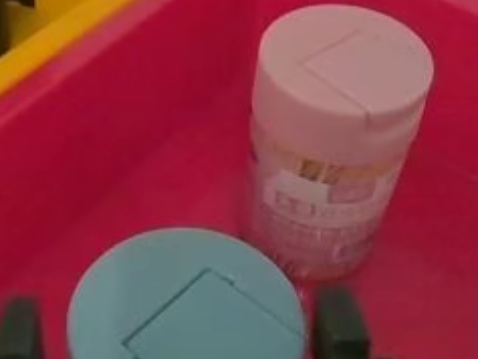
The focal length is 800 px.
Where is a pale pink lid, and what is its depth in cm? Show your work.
Location: (339, 71)
Endpoints: (256, 72), (423, 96)
Size in pixels = sqrt((423 - 256)**2 + (96 - 72)**2) = 169 px
Real size ~ 4.5 cm
Distance from the camera = focal length * real size / size in pixels = 800 * 4.5 / 169 = 21.3 cm
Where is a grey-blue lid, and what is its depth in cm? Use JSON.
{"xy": [186, 347], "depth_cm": 15.5}
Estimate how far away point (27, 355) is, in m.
0.155
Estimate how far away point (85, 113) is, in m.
0.251
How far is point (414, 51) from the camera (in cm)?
22.1
